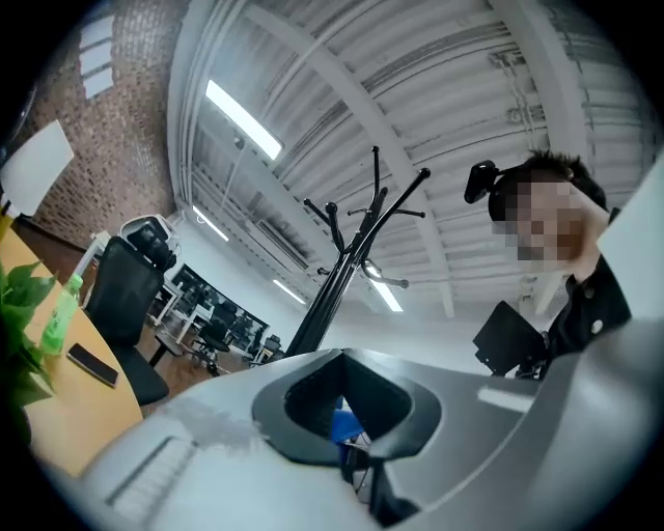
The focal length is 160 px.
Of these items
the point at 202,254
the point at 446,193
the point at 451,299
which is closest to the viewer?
the point at 446,193

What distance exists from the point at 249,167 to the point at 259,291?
3913mm

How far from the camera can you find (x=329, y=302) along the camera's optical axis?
277 millimetres

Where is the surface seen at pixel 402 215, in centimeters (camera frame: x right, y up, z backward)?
(82.2, 73.4, -189.1)

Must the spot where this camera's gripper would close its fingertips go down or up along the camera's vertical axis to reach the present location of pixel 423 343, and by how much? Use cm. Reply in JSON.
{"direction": "down", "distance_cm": 141.3}

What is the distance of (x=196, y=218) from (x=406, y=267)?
5424 millimetres

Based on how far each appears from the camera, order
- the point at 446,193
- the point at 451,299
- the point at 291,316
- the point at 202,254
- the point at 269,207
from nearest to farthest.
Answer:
the point at 446,193, the point at 451,299, the point at 269,207, the point at 202,254, the point at 291,316

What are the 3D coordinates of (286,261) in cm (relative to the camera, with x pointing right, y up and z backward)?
(-123.4, 22.5, -359.3)

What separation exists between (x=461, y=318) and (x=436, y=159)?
2.849m

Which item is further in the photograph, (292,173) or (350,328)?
(350,328)

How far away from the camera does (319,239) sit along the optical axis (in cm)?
269.8

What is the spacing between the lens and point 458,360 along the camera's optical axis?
2.169 m

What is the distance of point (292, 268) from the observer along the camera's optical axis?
3.764m

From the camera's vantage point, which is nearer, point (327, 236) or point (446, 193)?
point (446, 193)

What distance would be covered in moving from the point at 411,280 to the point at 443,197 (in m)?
1.725

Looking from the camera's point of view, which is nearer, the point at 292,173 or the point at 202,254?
the point at 292,173

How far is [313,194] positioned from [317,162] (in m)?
0.510

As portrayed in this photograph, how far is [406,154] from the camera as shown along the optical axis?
124.4cm

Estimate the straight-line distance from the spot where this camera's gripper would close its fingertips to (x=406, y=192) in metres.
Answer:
0.299

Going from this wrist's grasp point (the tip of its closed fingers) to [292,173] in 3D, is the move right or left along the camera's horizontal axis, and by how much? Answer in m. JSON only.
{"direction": "left", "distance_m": 0.689}

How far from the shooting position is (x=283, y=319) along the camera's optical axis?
518.1 cm

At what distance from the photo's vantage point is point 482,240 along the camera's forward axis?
1.589 meters

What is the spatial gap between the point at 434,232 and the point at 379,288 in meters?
1.120

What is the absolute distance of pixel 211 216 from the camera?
139.17 inches

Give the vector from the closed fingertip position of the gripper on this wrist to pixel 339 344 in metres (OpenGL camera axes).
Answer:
(0.015, -1.955, -3.919)

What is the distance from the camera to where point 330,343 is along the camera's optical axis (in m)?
4.245

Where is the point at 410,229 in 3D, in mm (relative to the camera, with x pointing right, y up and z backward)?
(985, 576, -2009)
